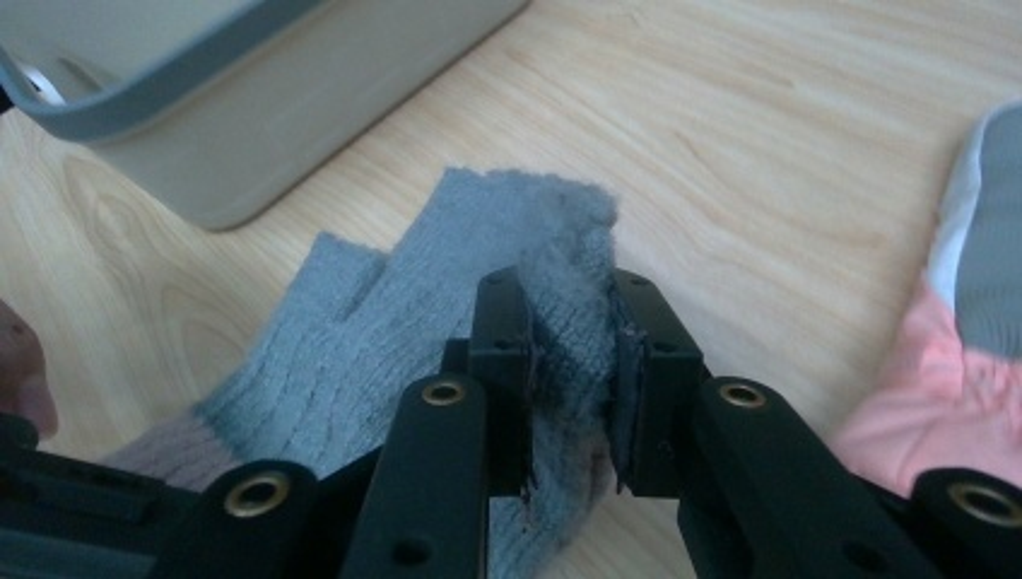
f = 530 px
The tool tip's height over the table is 8.9 centimeters.
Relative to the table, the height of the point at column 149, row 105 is 7.8 centimeters.
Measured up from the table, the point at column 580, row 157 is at 0.0 centimeters.
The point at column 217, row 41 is 8.4 centimeters above the table.
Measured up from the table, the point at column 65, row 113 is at 8.7 centimeters.
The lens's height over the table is 19.0 centimeters.
